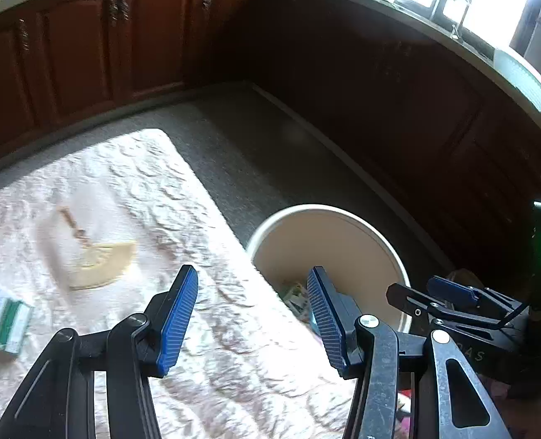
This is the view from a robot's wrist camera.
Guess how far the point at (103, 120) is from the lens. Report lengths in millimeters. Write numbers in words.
one thousand twenty-three millimetres

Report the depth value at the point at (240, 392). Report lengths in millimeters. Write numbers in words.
one hundred forty-six millimetres

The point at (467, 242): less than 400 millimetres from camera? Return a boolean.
false

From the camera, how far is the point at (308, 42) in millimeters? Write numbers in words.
one thousand forty-three millimetres

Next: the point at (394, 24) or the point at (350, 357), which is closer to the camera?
the point at (350, 357)

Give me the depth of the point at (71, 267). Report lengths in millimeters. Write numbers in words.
one hundred seventy-four millimetres

